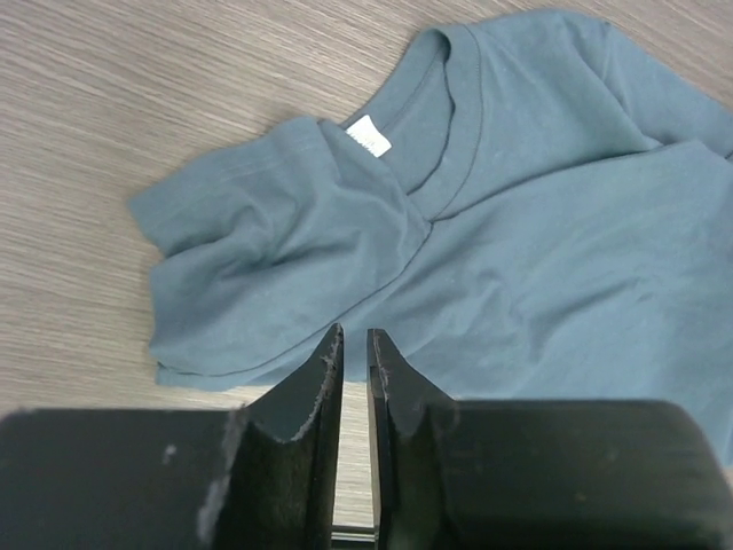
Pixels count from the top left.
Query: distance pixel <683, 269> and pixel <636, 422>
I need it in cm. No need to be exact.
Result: My estimate is 48 centimetres.
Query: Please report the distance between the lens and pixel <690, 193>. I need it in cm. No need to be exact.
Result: Roughly 41 centimetres.
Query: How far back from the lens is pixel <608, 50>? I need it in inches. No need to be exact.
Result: I'd estimate 14 inches.
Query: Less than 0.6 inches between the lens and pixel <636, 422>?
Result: No.
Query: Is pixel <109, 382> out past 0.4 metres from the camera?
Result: No.
